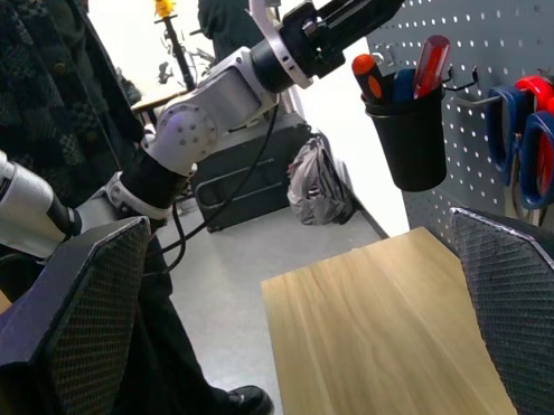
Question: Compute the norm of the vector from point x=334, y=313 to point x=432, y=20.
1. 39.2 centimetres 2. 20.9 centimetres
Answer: 1. 39.2 centimetres

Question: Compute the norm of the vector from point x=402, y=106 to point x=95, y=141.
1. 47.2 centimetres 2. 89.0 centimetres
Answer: 1. 47.2 centimetres

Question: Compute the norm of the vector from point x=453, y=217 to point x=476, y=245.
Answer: 1.3 centimetres

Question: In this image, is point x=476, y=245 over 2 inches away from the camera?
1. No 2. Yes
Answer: 2. Yes

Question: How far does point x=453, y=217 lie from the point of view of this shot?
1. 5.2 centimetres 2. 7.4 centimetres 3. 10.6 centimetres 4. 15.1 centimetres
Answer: 3. 10.6 centimetres

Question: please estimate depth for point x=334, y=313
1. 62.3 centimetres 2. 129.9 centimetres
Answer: 1. 62.3 centimetres

